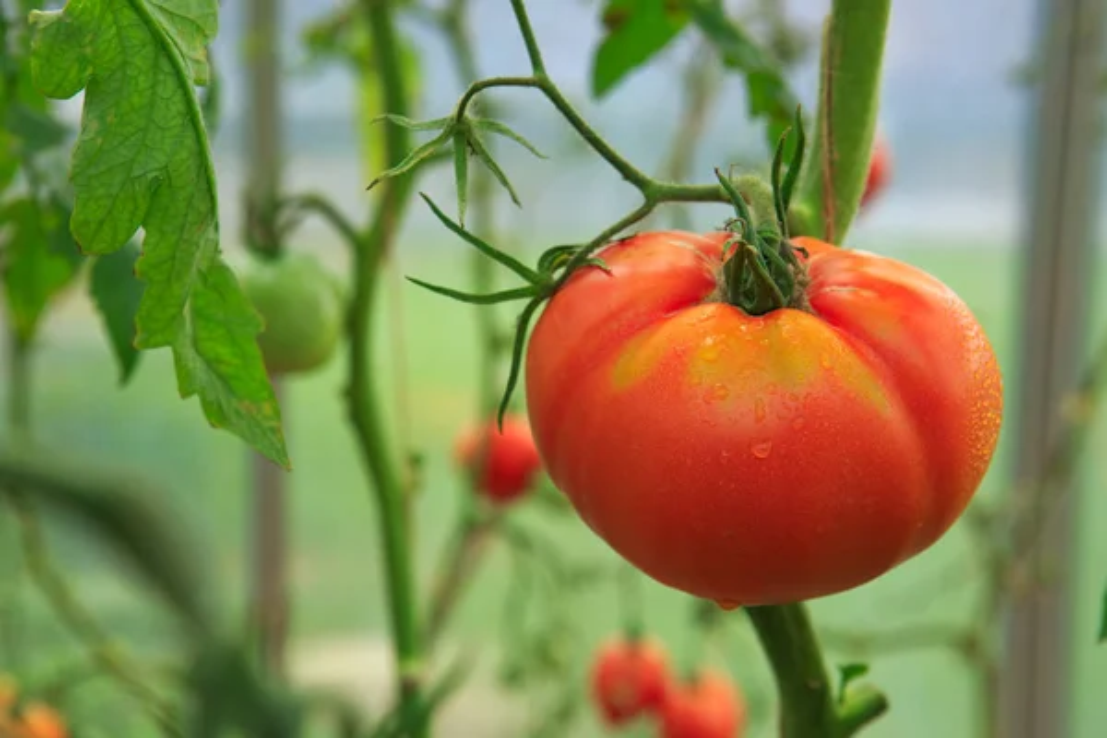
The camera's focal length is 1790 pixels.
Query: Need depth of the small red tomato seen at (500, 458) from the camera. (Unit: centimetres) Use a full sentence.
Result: The distance between the lens and the small red tomato seen at (500, 458) is 99.1 cm.
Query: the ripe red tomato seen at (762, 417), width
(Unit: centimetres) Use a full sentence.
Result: To grasp the ripe red tomato seen at (762, 417), the gripper must open about 10.0 cm.
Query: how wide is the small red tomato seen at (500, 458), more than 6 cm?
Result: No.
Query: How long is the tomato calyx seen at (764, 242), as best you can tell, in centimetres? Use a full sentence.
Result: End to end, the tomato calyx seen at (764, 242) spans about 4.6 cm.
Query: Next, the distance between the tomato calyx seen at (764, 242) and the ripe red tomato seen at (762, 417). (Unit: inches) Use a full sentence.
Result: Between the tomato calyx seen at (764, 242) and the ripe red tomato seen at (762, 417), the distance is 1.7 in.
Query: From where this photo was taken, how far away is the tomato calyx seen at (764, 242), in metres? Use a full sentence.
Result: The tomato calyx seen at (764, 242) lies at roughly 0.396 m from the camera.
